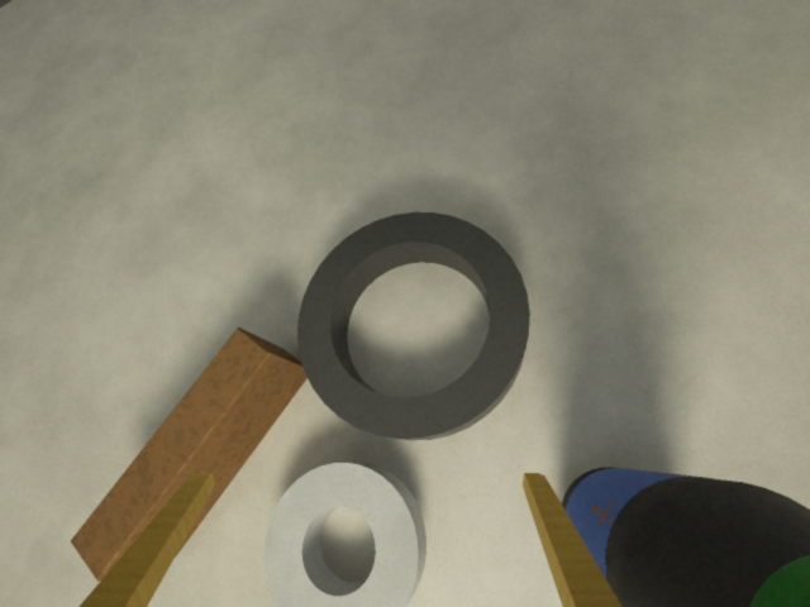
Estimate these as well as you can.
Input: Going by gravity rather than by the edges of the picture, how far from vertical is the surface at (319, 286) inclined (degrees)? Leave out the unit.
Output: 90
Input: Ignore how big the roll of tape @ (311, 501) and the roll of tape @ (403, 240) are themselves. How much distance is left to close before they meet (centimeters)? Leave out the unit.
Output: 1.4
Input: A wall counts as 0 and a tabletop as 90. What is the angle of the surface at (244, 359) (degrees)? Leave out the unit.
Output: 90
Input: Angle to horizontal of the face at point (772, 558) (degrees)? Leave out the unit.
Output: 72
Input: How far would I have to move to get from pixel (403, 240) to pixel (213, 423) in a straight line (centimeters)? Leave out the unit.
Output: 11.8
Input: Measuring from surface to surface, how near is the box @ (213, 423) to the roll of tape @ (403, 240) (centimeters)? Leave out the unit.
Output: 0.5
